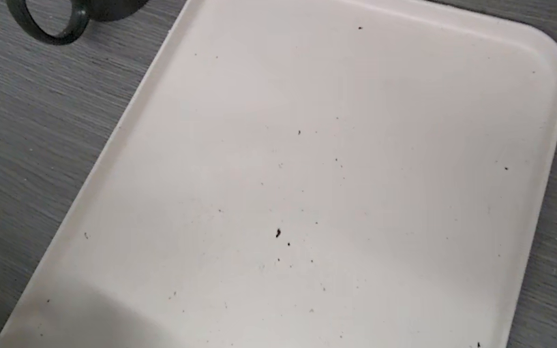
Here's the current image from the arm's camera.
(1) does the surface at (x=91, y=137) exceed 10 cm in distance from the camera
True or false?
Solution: true
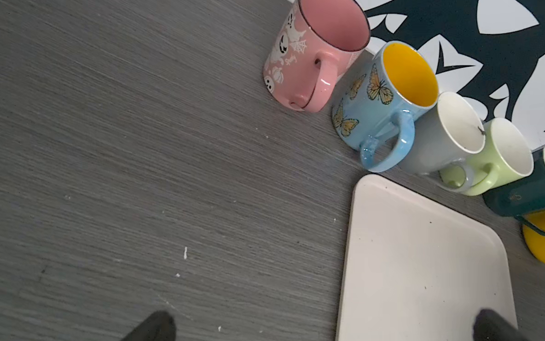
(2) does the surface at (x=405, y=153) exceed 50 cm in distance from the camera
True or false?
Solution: false
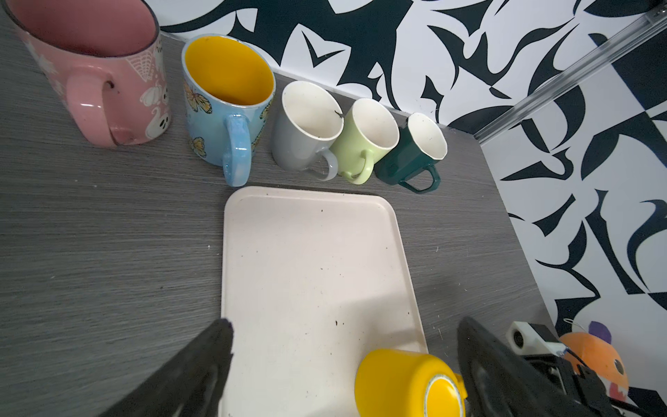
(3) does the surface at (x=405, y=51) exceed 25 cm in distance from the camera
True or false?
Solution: true
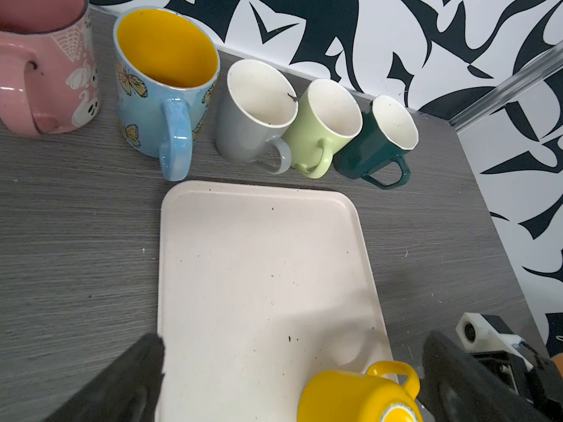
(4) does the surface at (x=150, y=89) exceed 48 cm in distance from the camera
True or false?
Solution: false
